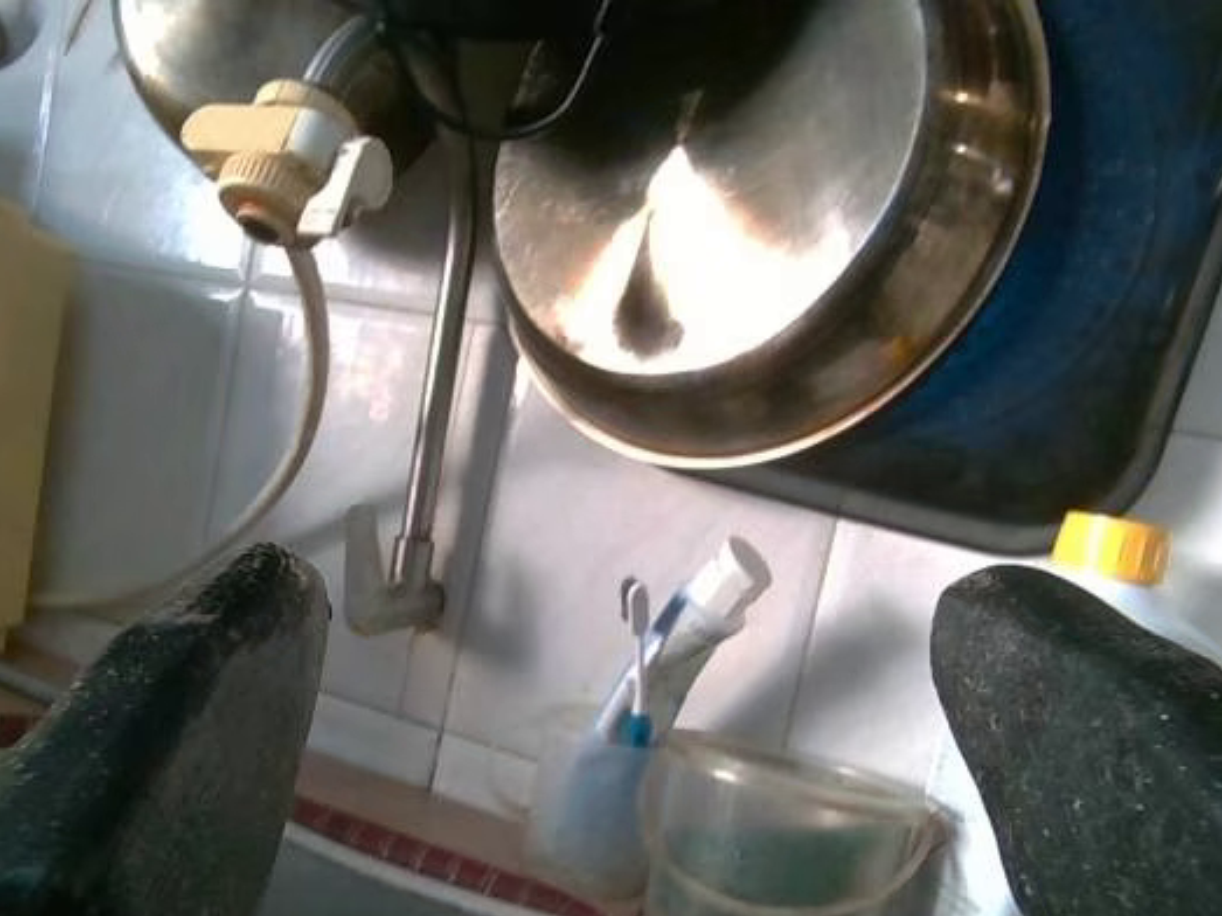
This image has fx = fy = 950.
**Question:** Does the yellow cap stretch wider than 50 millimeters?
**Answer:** no

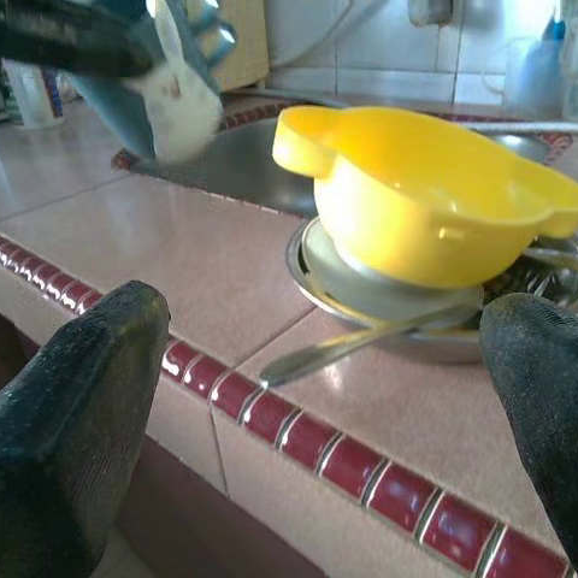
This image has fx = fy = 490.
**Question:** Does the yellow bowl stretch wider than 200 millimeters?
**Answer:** no

